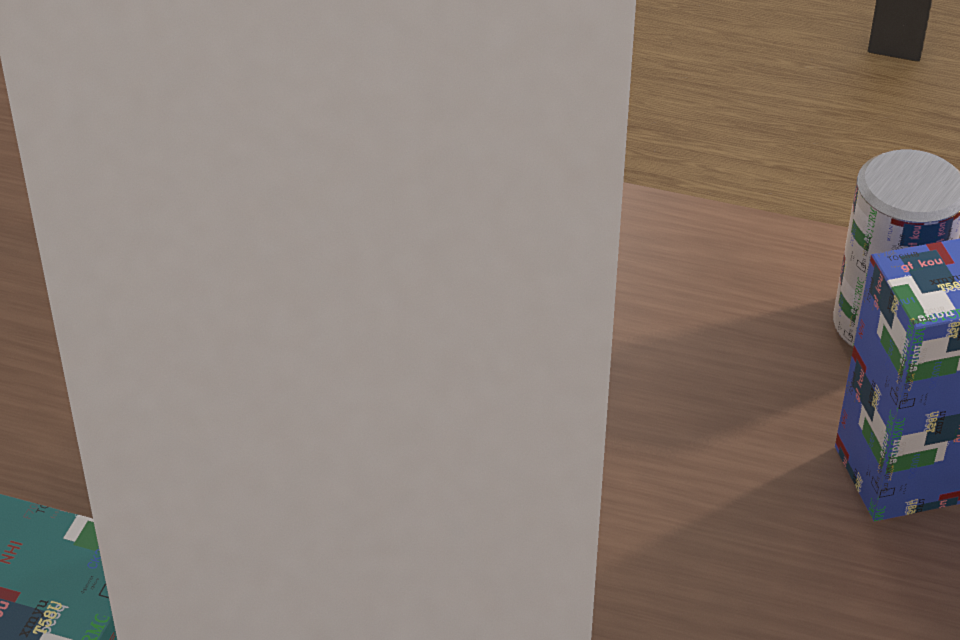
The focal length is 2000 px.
Q: How far is the spot at (889, 397) from me, looking through this camera?
A: About 44 inches
Q: How far is the spot at (39, 563) from me, looking through this camera?
A: About 42 inches
Q: How far is the spot at (514, 617) from me, looking through this camera?
A: About 32 inches
Q: How far is the spot at (720, 499) from me, looking through this camera?
A: About 46 inches
Q: How far is the spot at (330, 211) from me, looking through this camera?
A: About 26 inches
Q: How far is the spot at (529, 483) from me, looking through this camera?
A: About 30 inches
Q: Depth to the spot at (891, 516), please.
A: About 46 inches
